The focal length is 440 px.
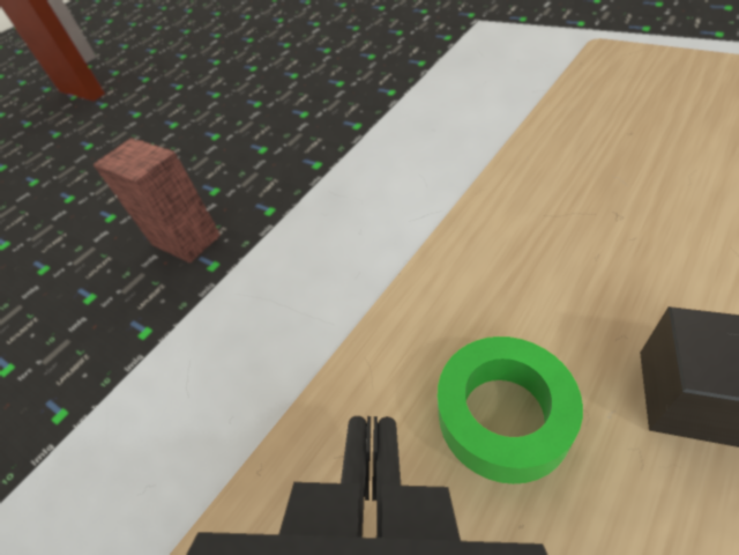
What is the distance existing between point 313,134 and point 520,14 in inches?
52.65

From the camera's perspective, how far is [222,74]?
232.2cm

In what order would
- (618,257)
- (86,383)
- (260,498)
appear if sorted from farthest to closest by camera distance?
1. (86,383)
2. (618,257)
3. (260,498)

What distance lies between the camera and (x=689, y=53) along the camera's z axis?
1.128 feet

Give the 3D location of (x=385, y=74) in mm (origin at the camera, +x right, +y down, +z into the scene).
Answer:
(72, -941, 2065)

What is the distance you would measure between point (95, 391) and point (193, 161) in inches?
39.85

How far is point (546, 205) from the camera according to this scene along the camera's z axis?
260 millimetres

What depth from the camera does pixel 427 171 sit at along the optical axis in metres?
0.299

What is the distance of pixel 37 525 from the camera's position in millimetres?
185

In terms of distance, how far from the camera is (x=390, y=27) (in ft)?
7.894

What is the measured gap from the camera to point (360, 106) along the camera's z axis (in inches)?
75.09

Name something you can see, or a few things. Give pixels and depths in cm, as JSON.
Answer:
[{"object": "cube", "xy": [693, 376], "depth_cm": 14.9}]

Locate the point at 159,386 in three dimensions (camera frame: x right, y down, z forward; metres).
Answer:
(-0.104, 0.054, 0.220)

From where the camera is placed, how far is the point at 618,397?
18.3cm

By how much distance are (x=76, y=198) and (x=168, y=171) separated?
788mm

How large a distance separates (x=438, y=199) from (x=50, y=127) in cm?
261.6

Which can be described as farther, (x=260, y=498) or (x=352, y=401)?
(x=352, y=401)

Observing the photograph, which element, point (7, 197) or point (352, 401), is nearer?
point (352, 401)
